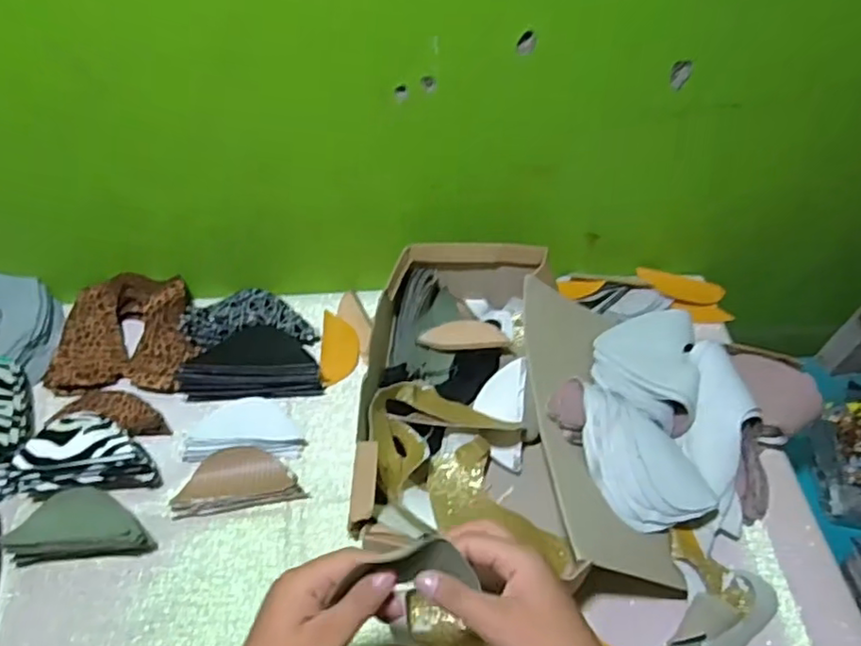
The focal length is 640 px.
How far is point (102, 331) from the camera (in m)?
0.69
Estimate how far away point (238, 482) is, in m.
0.62
